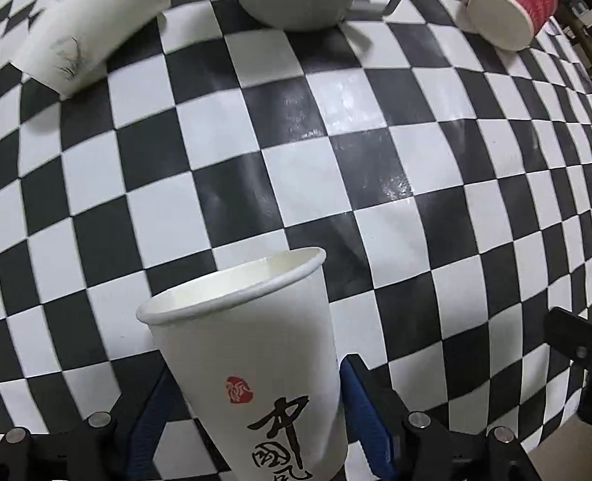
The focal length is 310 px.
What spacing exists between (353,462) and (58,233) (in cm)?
21.7

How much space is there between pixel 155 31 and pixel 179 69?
41 millimetres

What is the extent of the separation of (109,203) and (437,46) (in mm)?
234

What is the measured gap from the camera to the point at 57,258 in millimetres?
133

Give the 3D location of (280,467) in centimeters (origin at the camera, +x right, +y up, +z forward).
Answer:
(-0.3, -7.5, 8.3)

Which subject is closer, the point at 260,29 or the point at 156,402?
the point at 156,402

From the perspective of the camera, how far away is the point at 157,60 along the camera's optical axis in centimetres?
14.7

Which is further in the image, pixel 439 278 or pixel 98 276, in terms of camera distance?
pixel 439 278

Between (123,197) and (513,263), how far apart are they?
23.7cm

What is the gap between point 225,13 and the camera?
155mm

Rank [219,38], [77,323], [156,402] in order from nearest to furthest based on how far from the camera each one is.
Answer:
[156,402], [77,323], [219,38]

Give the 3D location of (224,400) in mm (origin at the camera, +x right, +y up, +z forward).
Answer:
(-19, -45, 77)

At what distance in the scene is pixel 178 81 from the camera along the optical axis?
148 millimetres

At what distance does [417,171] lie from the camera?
0.529 feet

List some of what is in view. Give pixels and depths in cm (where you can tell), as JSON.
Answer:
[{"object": "red cup", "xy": [507, 5]}, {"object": "white paper cup", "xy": [250, 368], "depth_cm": 7.4}]

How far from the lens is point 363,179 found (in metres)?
0.157

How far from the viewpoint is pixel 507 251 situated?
16.8cm

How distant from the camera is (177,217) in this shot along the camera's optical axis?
5.66 inches
